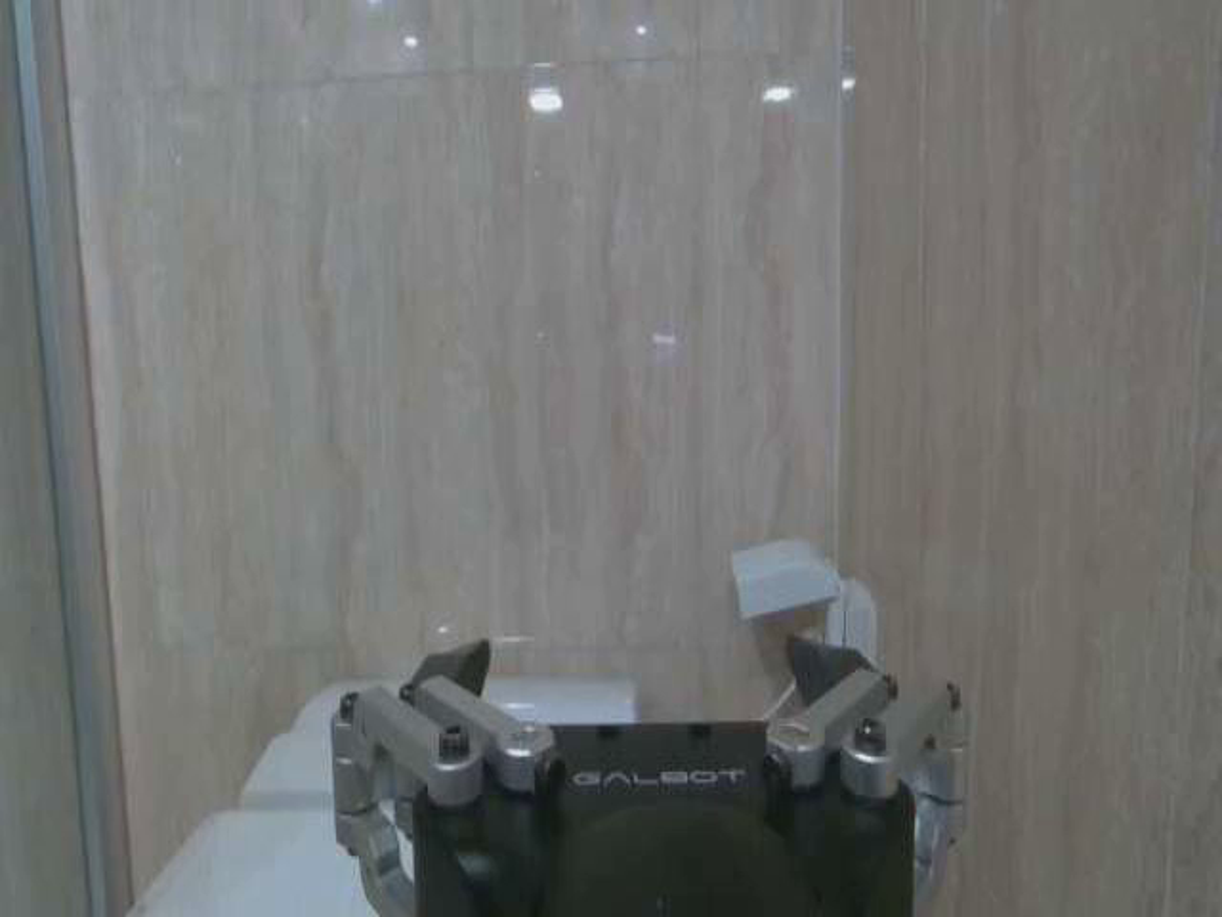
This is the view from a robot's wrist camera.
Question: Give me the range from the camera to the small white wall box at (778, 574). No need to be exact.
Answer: About 681 mm from the camera.

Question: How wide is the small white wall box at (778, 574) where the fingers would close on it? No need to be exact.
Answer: The small white wall box at (778, 574): about 104 mm.

